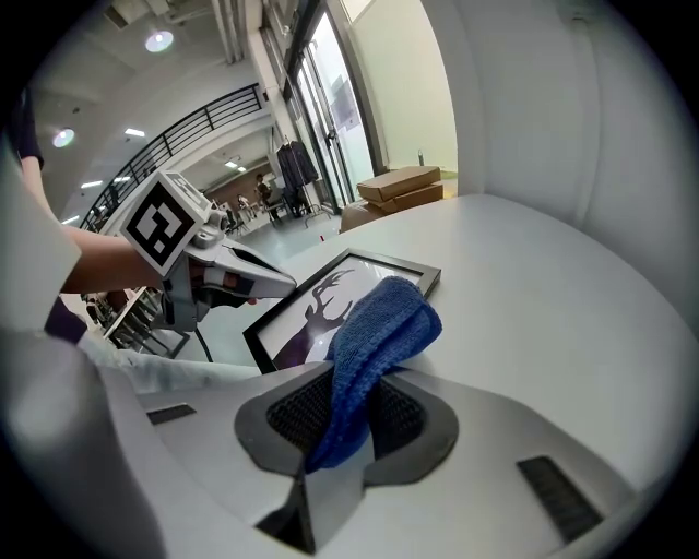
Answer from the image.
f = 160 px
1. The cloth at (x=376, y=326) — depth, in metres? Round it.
0.10
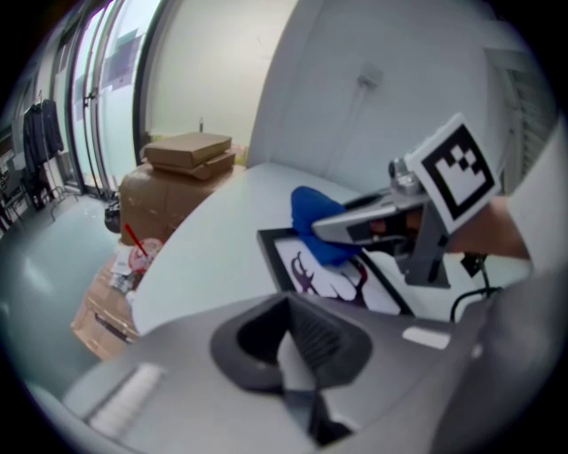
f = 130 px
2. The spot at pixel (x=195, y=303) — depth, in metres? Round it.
0.09
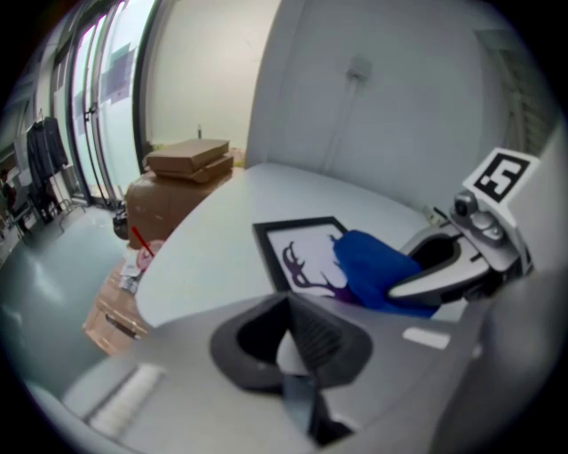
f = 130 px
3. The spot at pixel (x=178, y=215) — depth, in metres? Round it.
0.34
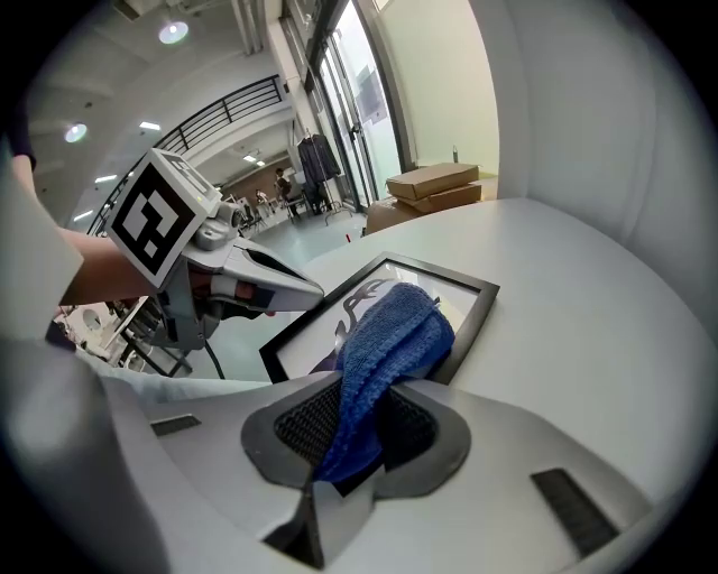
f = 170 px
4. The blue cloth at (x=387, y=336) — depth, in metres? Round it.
0.10
